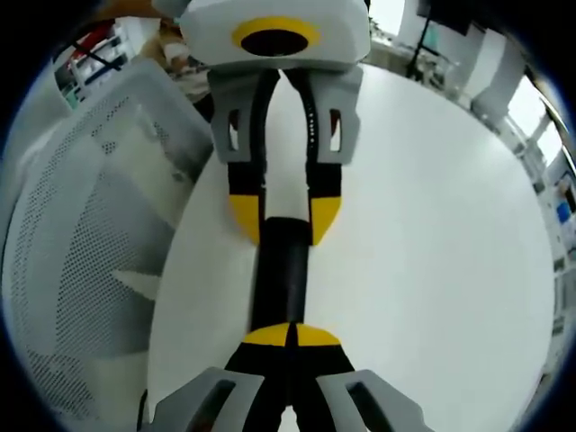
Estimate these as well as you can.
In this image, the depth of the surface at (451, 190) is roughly 0.19 m.
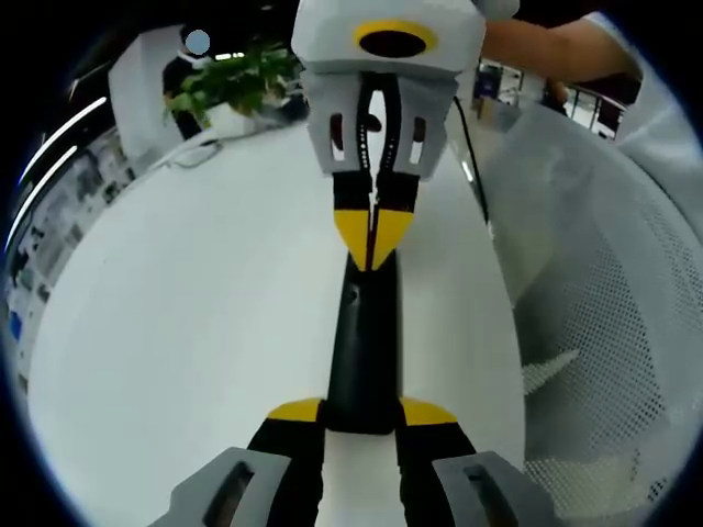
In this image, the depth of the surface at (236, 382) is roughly 0.13 m.
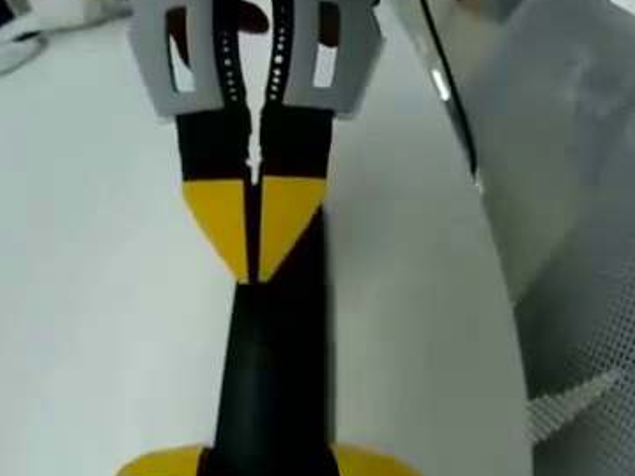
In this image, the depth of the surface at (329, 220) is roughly 0.20 m.
